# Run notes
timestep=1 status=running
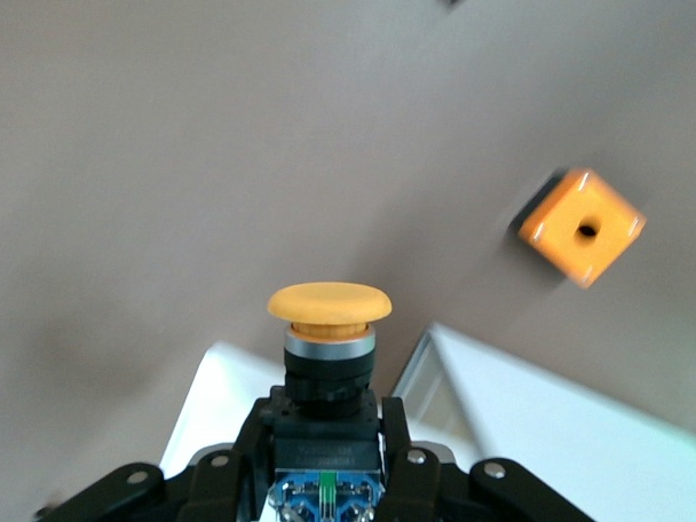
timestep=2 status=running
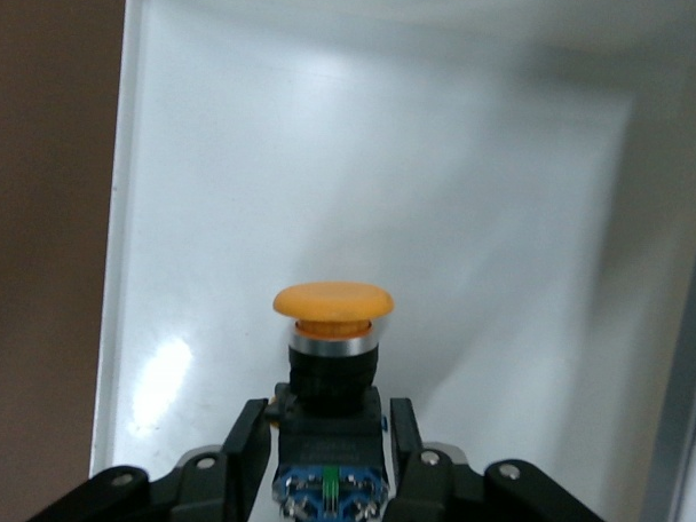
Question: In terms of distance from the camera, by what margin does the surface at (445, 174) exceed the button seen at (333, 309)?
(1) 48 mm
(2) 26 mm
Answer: 1

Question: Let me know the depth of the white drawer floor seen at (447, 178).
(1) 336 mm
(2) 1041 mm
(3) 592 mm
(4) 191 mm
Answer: 4

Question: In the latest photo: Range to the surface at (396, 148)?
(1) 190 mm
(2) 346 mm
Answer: 1

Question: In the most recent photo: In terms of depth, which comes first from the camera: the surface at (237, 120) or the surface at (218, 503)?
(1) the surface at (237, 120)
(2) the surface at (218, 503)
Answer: 2

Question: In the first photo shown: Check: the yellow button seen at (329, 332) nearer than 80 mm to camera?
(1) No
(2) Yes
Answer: 1

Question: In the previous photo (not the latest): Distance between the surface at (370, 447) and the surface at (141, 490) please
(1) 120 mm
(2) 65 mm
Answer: 2

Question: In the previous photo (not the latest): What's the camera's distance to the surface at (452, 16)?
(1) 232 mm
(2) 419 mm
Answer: 2

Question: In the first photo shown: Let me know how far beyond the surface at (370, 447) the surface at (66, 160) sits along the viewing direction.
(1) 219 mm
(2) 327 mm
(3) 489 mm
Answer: 2

